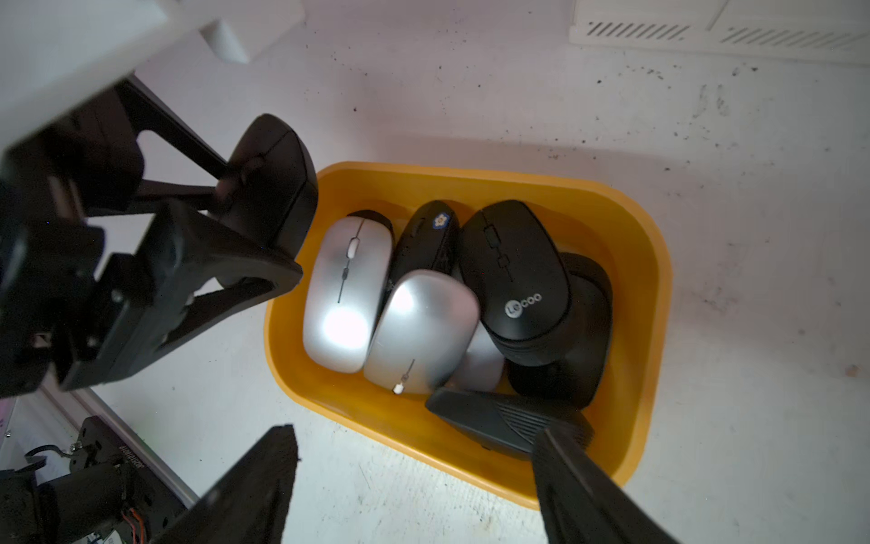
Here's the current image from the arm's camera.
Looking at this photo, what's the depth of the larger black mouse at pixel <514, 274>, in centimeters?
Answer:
Approximately 18.1 centimeters.
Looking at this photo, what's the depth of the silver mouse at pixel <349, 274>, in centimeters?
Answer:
Approximately 22.2 centimeters.
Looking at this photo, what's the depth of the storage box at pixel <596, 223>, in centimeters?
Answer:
Approximately 18.7 centimeters.
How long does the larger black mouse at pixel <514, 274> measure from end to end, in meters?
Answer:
Around 0.099 meters, longest side.
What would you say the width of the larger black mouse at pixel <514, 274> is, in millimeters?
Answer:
Maybe 52 millimeters.
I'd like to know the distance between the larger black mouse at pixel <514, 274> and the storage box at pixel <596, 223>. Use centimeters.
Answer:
Just about 6.0 centimeters.
